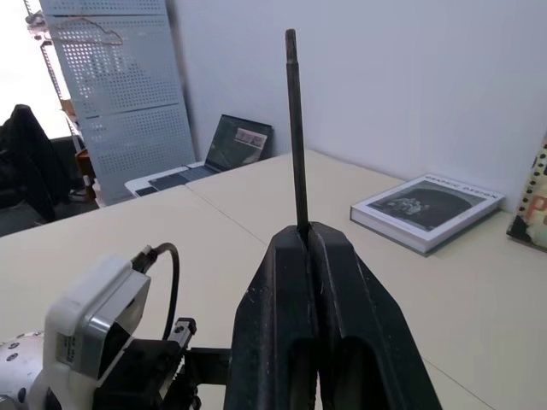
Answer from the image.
<question>I need to know if the point at (299, 153) is closer than 0.048 meters to the camera. Answer yes or no.</question>
<answer>No</answer>
<question>Is the point at (228, 219) nearer than 0.3 meters to the camera or not? Answer yes or no.</question>
<answer>No</answer>
<question>depth from camera for the point at (308, 268)</question>
<answer>About 0.072 meters</answer>
<question>Along the camera's depth axis, how much farther is the point at (108, 313) than the point at (331, 306)?</question>
<answer>About 0.087 meters</answer>
<question>From where this photo was taken, how far away is the point at (408, 271)?</question>
<answer>About 0.453 meters</answer>
<question>Looking at this photo, what's the depth of the point at (475, 202)?</question>
<answer>About 0.547 meters</answer>
<question>How far does the point at (228, 219) sit from the point at (408, 271)?</question>
<answer>About 0.316 meters</answer>
